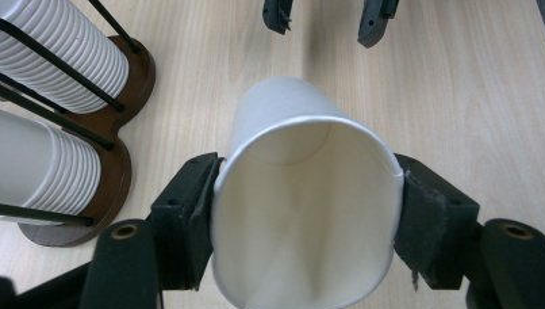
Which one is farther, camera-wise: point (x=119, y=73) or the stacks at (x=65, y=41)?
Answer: Point (x=119, y=73)
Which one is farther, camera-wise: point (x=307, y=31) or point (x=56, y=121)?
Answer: Point (x=307, y=31)
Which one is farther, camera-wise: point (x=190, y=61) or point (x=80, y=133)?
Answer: Point (x=190, y=61)
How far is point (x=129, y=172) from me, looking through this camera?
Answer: 25.2 cm
